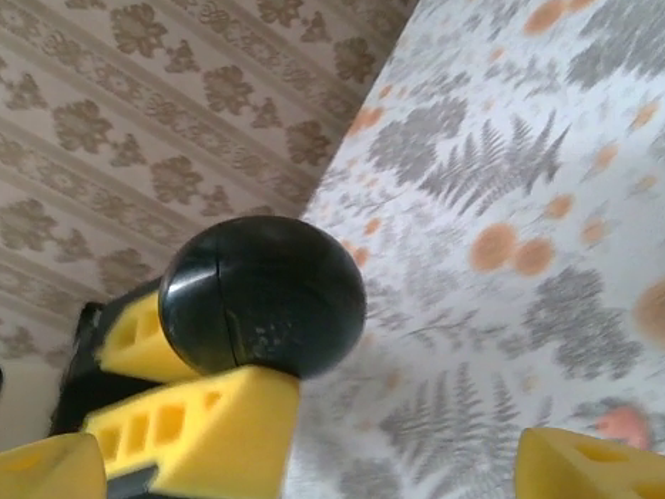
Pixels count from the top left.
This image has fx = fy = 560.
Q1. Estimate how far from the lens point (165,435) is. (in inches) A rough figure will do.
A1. 5 inches.

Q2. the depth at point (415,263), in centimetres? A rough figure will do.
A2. Maybe 49 centimetres.

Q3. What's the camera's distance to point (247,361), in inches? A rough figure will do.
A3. Roughly 5 inches from the viewpoint.

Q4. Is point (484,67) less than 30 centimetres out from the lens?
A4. no

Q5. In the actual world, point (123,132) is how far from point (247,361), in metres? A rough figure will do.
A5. Around 0.65 metres.

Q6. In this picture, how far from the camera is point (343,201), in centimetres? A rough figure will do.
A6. 66 centimetres, roughly.

